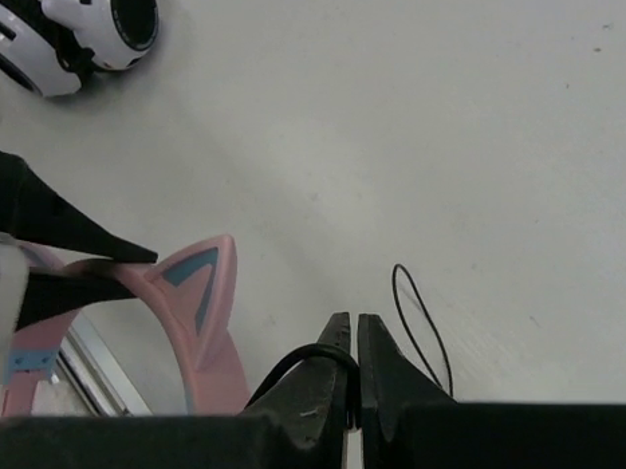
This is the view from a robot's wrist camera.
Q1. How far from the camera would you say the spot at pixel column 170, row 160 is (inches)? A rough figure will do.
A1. 19 in

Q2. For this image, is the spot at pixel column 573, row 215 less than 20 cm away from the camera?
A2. no

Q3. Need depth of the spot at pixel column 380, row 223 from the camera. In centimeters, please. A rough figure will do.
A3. 44 cm

